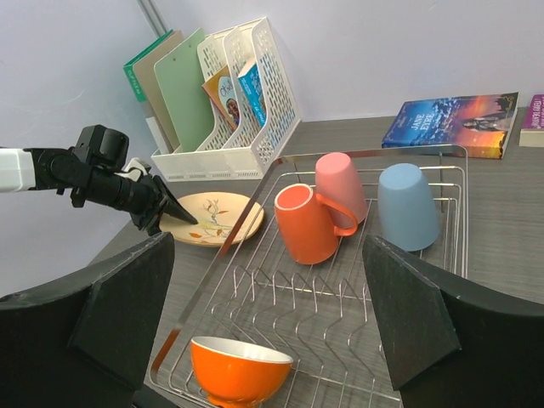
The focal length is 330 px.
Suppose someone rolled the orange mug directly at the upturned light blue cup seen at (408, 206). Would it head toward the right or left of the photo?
Right.
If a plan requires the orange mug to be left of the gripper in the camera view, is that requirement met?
No.
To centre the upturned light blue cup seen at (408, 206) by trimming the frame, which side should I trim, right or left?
Left.
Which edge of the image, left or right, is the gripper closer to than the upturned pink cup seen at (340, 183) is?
Left.
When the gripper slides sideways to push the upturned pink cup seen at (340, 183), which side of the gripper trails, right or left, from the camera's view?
Left.
